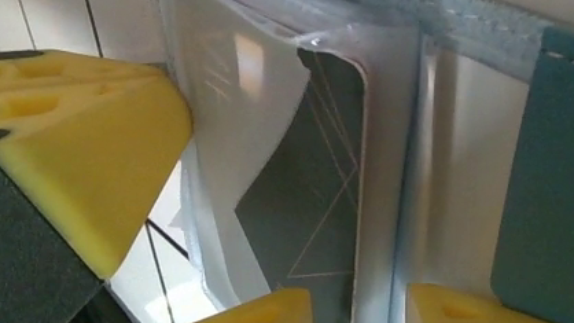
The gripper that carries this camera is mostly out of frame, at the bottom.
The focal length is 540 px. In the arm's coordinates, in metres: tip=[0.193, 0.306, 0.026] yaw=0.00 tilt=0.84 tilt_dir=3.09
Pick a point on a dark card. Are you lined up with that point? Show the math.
Dark card: at (317, 176)
Spot straight below the gripper: (367, 306)
Gap right in the picture ~ -0.012 m
Gap up in the picture ~ 0.021 m
Picture right, in the arm's axes = (cos(yaw), sin(yaw)) = (cos(0.00), sin(0.00)) = (1.000, 0.000)
Picture up, in the arm's axes = (-sin(yaw), cos(yaw)) = (0.000, 1.000)
Move = gap right * picture right + gap up * picture up = -0.012 * (1.000, 0.000) + 0.021 * (0.000, 1.000) = (-0.012, 0.021) m
Goal = tip + move = (0.193, 0.306) + (-0.012, 0.021) = (0.181, 0.327) m
Length of the move = sqrt((-0.012)**2 + 0.021**2) = 0.024 m
Lined up (within 0.02 m)? 0.024 >= 0.02, so no
